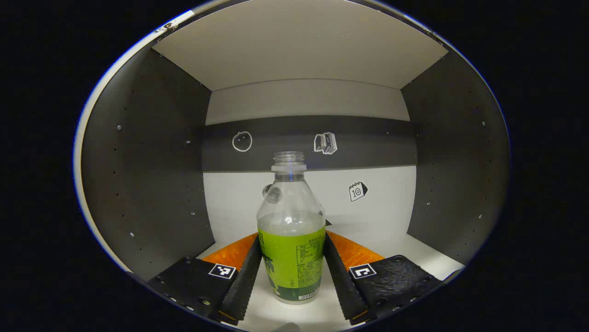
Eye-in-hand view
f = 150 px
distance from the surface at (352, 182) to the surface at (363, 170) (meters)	0.033
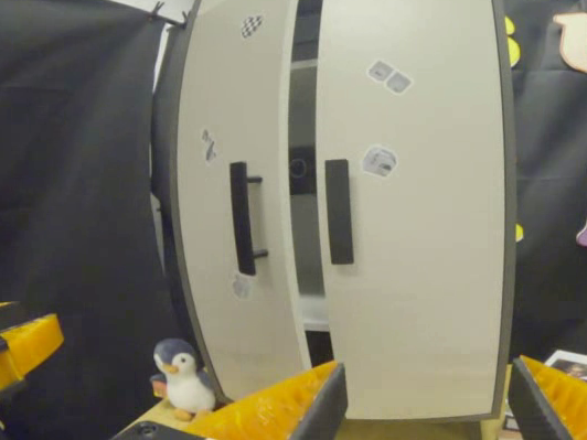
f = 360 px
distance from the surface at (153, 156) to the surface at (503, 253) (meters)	1.246
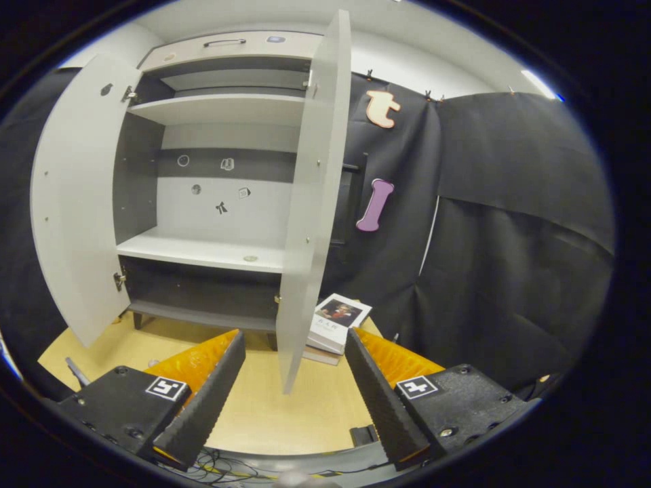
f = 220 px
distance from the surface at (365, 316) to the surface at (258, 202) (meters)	0.575
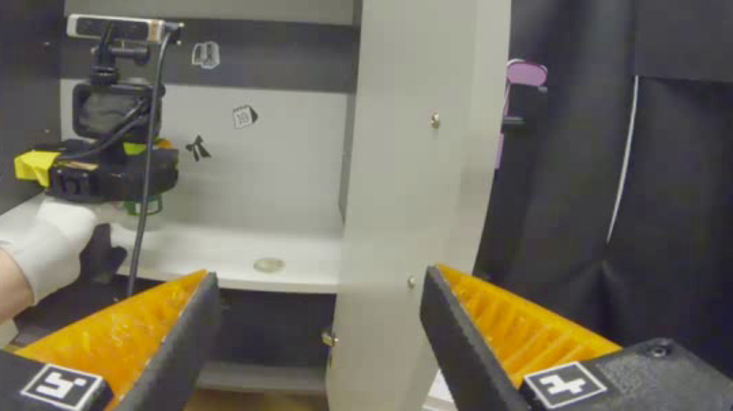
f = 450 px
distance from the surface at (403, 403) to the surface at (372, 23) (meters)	0.338
